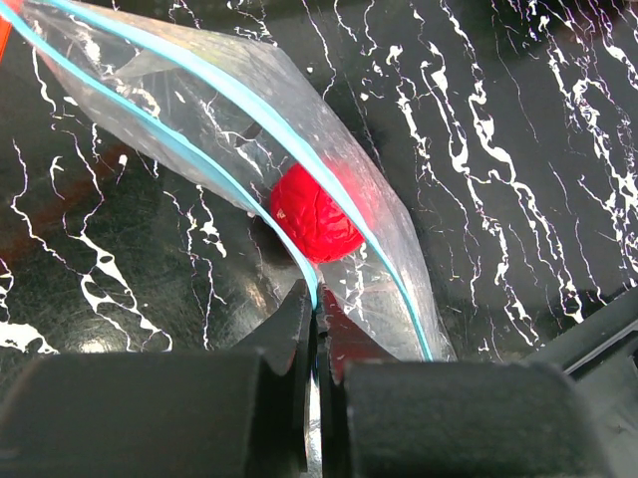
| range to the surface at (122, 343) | 239 mm |
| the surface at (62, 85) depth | 247 mm |
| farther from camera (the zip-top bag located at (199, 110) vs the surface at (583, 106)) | the surface at (583, 106) |
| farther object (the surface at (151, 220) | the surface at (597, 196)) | the surface at (597, 196) |
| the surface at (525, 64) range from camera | 380 mm |
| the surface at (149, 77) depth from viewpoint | 260 mm |
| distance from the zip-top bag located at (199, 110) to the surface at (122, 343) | 162 mm |
